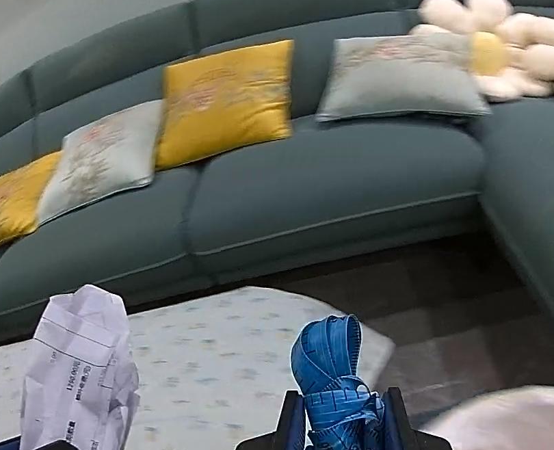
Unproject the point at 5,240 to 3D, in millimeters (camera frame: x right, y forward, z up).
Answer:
(-865, 1151, -6)

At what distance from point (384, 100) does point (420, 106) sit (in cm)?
9.0

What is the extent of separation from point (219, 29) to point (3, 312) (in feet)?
3.666

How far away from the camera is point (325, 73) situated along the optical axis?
4.169 ft

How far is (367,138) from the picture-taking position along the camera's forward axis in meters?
0.982

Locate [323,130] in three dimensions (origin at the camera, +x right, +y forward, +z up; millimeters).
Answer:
(113, 1066, 244)

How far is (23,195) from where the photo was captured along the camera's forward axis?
122.3 centimetres

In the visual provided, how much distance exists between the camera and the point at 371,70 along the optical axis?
1.047 m

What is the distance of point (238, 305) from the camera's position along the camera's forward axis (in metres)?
0.536

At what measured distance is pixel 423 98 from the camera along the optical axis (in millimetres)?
970

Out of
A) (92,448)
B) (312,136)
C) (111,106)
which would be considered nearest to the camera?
(92,448)

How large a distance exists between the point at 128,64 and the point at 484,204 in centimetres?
126.1

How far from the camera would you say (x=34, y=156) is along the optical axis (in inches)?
56.61

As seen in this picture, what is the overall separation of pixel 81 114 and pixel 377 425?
159.0cm

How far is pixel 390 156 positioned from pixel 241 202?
34.4 centimetres

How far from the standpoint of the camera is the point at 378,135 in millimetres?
980

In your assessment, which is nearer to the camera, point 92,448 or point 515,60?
point 92,448

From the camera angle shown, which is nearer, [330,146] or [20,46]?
[330,146]

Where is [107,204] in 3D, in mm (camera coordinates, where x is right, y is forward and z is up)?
(-460, 1094, 68)

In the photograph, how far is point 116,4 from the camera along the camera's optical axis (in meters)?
1.408

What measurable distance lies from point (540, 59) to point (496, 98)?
224 millimetres

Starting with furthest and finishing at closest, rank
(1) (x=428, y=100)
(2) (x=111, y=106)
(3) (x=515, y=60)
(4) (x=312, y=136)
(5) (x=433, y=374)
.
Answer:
1. (2) (x=111, y=106)
2. (3) (x=515, y=60)
3. (4) (x=312, y=136)
4. (1) (x=428, y=100)
5. (5) (x=433, y=374)

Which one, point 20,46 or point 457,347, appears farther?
point 20,46
